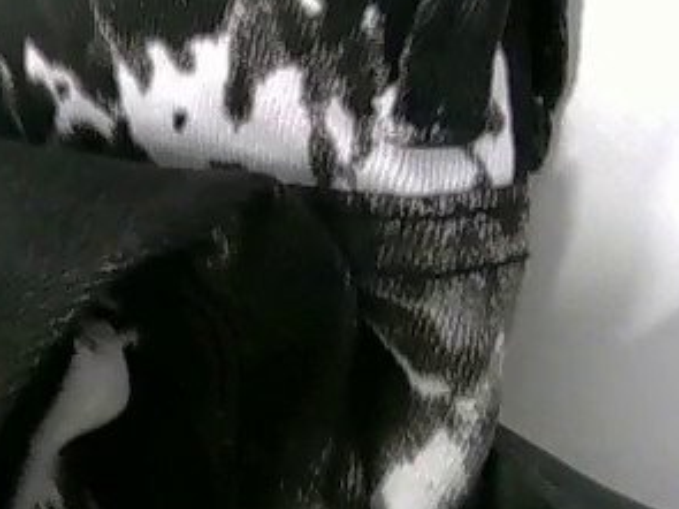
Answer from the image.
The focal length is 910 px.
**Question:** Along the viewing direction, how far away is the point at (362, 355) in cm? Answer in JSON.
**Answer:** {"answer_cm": 12}

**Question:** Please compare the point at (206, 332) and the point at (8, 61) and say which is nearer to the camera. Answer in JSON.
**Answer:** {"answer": "point at (206, 332)"}

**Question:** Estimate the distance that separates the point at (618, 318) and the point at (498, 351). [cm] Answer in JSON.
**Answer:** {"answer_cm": 3}

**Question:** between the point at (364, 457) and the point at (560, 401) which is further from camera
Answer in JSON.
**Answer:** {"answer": "point at (560, 401)"}

